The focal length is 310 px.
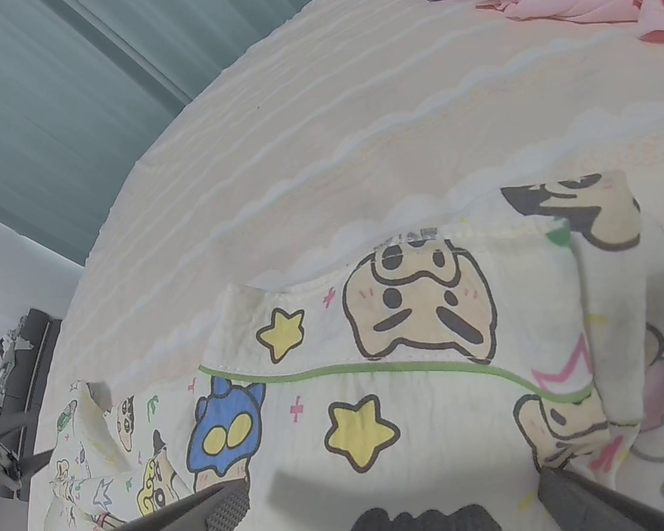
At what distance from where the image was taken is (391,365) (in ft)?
0.287

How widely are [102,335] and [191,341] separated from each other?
11.15 inches

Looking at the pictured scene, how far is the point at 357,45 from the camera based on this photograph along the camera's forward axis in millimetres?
311

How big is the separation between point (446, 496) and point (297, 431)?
5.3 centimetres

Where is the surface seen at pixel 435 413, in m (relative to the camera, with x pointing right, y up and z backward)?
(0.027, -0.040, -0.075)

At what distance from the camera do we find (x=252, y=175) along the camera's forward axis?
10.39 inches

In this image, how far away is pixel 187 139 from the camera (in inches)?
24.03

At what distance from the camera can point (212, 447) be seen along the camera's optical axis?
0.369 feet

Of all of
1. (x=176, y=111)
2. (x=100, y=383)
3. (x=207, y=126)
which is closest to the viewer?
(x=100, y=383)

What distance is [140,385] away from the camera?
0.219 meters

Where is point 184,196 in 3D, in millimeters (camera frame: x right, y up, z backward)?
(-182, 88, -380)

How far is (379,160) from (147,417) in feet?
0.675

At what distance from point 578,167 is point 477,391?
0.304 feet

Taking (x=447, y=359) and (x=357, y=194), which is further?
(x=357, y=194)

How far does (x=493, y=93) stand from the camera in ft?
0.470

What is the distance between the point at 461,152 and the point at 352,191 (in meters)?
0.058

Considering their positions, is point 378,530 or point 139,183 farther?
point 139,183

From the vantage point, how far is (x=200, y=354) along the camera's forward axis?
179mm

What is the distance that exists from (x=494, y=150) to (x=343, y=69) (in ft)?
0.728

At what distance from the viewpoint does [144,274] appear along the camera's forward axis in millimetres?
341

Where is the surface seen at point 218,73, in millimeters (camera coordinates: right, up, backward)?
(-512, 848, -1290)

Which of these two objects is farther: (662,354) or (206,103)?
(206,103)

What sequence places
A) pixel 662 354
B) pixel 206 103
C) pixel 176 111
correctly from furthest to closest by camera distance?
1. pixel 176 111
2. pixel 206 103
3. pixel 662 354
